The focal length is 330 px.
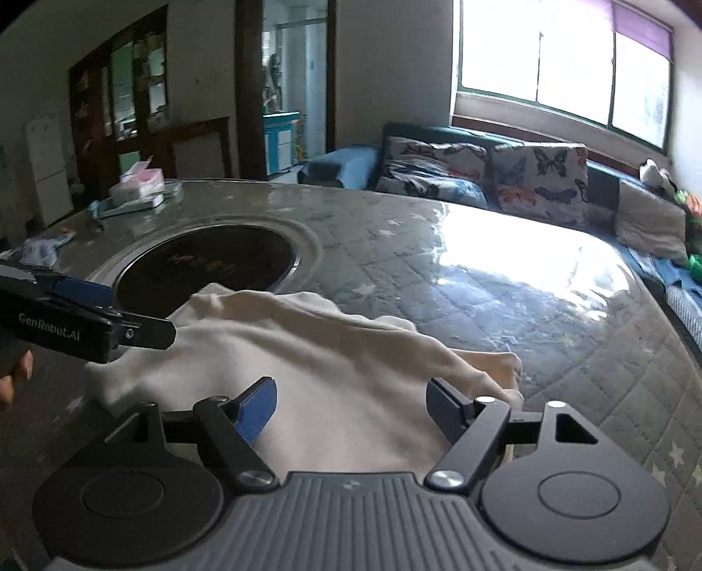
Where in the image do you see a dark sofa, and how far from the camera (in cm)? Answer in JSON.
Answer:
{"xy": [460, 135], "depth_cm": 172.5}

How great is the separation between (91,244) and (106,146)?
12.925 ft

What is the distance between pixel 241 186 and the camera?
0.649 m

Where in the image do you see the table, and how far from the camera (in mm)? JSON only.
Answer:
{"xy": [482, 272], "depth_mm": 358}

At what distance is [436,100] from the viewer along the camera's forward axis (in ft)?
5.724

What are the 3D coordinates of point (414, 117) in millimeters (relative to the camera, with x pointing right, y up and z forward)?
(411, 1219, 1850)

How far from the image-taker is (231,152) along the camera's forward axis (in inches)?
94.10

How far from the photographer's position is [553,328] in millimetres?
274

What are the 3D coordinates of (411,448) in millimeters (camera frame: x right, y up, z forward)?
(31, -74, 155)

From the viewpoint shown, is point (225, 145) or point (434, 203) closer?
point (434, 203)

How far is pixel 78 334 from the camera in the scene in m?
0.104

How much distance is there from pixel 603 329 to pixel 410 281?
0.727ft

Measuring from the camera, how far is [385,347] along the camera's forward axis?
21.8 centimetres

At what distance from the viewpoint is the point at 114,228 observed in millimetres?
483

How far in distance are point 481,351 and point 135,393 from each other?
0.255 meters

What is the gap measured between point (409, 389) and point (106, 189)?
4.345 m

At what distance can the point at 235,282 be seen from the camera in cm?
33.6

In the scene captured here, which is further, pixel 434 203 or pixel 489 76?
pixel 489 76

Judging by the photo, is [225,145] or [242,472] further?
[225,145]
